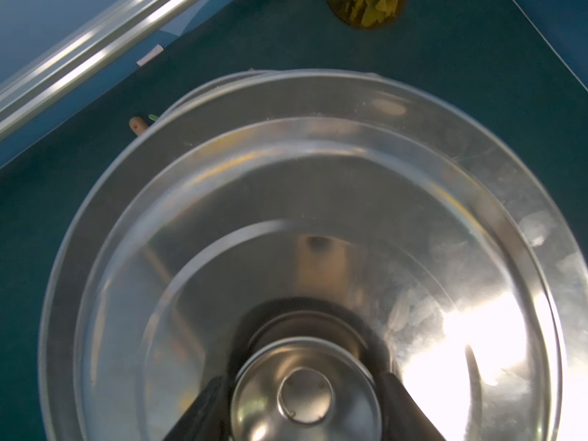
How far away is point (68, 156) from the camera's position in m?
0.426

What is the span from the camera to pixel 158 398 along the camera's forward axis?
0.112m

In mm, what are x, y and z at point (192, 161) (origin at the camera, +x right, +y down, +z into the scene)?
(-45, -25, 115)

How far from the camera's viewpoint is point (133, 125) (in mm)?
413

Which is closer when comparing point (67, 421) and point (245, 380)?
point (245, 380)

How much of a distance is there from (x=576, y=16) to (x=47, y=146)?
0.871 meters

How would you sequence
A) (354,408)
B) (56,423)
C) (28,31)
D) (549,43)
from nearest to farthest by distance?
(354,408)
(56,423)
(28,31)
(549,43)

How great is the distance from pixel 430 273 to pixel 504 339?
0.042m

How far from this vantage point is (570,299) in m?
0.100

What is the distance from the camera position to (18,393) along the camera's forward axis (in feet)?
1.277

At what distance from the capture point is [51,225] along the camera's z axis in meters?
0.415

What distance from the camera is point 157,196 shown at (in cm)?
11.7

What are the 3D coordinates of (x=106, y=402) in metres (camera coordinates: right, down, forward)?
(-0.088, 0.080, 0.119)

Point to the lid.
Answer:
(301,183)

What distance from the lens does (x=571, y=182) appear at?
36.5 cm

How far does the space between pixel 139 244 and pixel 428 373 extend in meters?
0.138

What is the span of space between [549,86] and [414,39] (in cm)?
23.0

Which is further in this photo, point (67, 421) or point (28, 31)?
point (28, 31)
